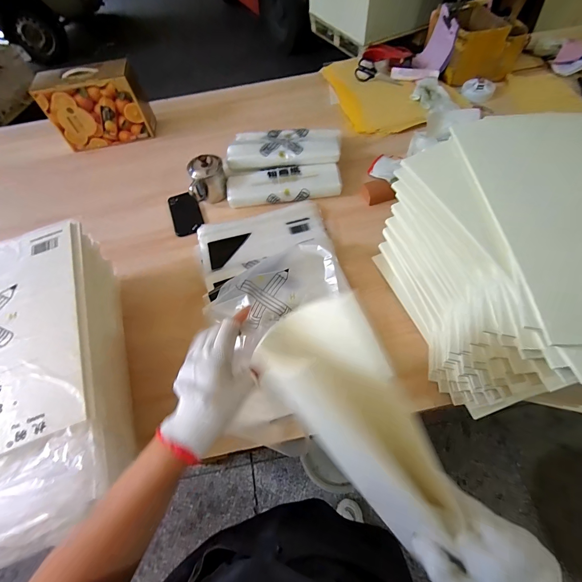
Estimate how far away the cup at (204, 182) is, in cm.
82.8
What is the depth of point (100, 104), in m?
0.887
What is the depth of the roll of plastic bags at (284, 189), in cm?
82.3
